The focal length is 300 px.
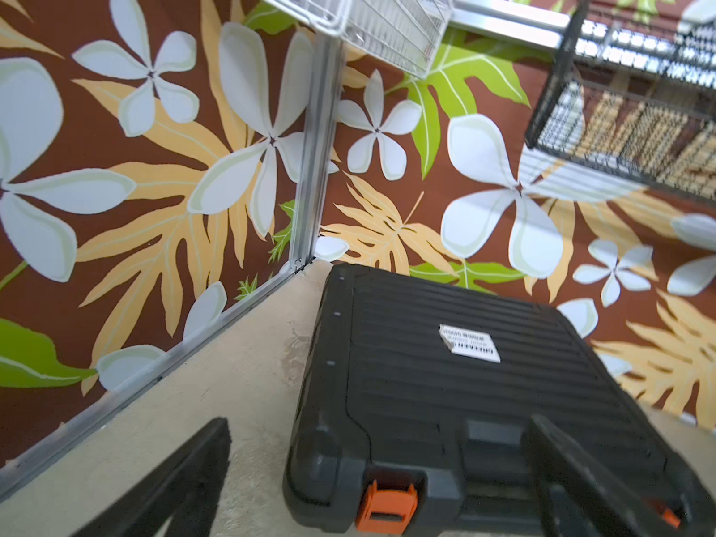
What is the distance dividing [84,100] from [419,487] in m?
0.348

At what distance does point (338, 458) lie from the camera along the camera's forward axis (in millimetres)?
207

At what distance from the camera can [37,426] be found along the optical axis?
0.923ft

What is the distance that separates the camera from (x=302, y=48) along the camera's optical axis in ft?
1.338

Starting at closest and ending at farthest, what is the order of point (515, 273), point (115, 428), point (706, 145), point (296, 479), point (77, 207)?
point (296, 479) < point (77, 207) < point (115, 428) < point (706, 145) < point (515, 273)

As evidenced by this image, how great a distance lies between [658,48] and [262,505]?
1.813 ft

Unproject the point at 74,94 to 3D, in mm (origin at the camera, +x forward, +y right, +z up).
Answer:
(219, -192, 111)

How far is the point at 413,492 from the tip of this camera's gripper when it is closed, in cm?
15.2

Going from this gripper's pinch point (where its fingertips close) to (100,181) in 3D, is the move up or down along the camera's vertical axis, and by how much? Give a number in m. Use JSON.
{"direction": "up", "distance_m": 0.114}

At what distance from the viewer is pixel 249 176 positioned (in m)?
0.410

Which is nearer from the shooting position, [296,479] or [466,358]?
[296,479]

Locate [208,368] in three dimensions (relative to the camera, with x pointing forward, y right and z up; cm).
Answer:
(33.5, -15.8, -10.0)

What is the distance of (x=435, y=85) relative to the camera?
0.417 meters

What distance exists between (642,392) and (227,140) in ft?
2.288

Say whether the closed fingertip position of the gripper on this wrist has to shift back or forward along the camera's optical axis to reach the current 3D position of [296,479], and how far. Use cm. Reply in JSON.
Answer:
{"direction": "forward", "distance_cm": 11.2}

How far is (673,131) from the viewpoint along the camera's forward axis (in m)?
0.320

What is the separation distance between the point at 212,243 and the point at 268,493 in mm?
267

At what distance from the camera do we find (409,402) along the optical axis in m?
0.253

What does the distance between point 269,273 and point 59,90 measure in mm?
359

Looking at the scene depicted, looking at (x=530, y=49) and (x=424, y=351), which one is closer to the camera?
(x=424, y=351)

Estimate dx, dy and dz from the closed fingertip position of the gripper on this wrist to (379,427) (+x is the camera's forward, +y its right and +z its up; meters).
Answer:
(0.133, 0.010, -0.063)

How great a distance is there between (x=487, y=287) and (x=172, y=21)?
0.494 metres

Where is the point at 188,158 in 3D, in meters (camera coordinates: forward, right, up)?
(0.317, -0.170, 0.105)

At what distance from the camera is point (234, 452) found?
10.68 inches

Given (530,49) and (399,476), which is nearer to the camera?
(399,476)

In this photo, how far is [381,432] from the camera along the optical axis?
0.741ft

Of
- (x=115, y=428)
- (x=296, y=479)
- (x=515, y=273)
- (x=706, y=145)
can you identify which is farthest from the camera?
(x=515, y=273)
